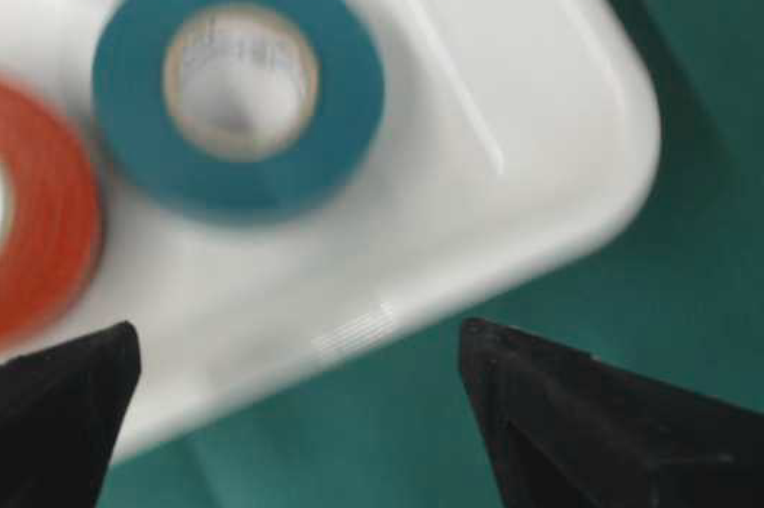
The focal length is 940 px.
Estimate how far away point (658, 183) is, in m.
0.25
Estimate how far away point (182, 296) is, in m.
0.24
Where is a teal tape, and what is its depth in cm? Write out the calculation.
Position in the image: (281, 185)
Edges: (93, 86), (382, 86)
Apparent size = 382 - 93 = 289 px
True size: about 7.0 cm
Distance = focal length * true size / apparent size = 940 * 7.0 / 289 = 22.8 cm
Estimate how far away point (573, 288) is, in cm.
24.7
